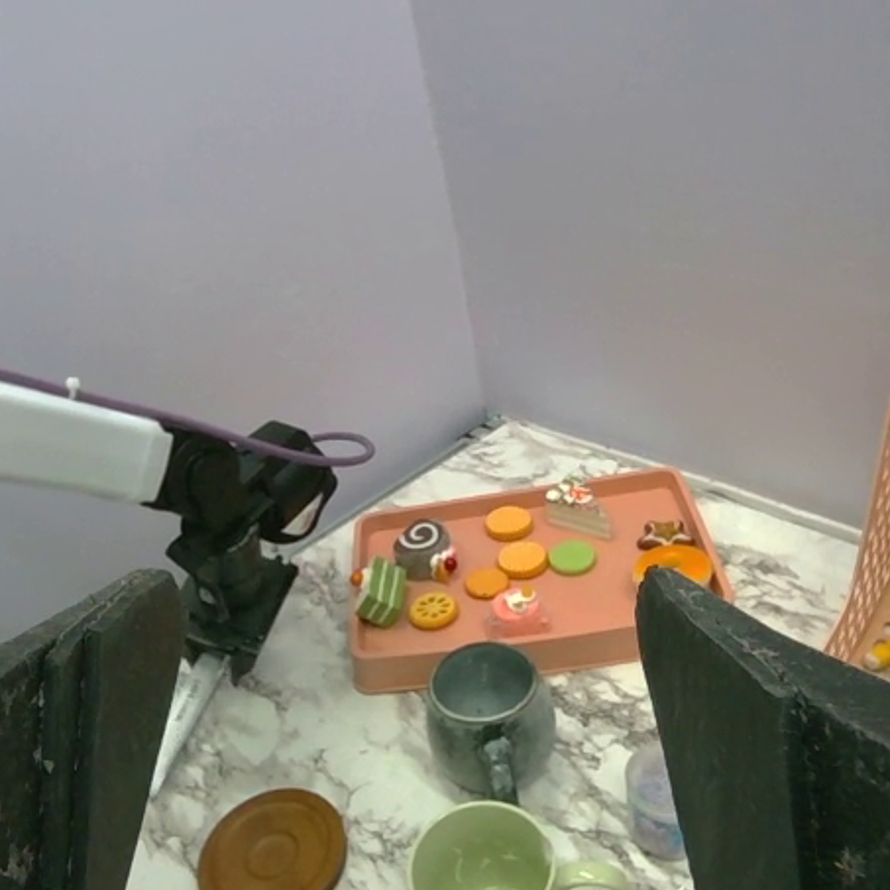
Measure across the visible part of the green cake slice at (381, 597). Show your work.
Real size ≈ 6.5 cm
Endpoints: (381, 558), (381, 625)
Size in the image = 625 − 558 = 67 px
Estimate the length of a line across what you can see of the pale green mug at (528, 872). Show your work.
Real size ≈ 12.6 cm
Endpoints: (409, 872), (623, 872)
Size in the image = 623 − 409 = 214 px
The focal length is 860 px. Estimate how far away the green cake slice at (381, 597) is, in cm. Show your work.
Distance = focal length × real size ÷ size in the image = 860 × 6.5 ÷ 67 = 83.4 cm
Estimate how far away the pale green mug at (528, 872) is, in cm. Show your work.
Distance = focal length × real size ÷ size in the image = 860 × 12.6 ÷ 214 = 50.6 cm
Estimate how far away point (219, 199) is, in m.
0.827
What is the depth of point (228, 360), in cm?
88.6
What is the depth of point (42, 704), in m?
0.097
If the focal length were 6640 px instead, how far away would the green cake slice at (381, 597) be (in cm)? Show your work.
Distance = focal length × real size ÷ size in the image = 6640 × 6.5 ÷ 67 = 644.2 cm
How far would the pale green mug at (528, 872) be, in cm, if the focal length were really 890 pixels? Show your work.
Distance = focal length × real size ÷ size in the image = 890 × 12.6 ÷ 214 = 52.4 cm
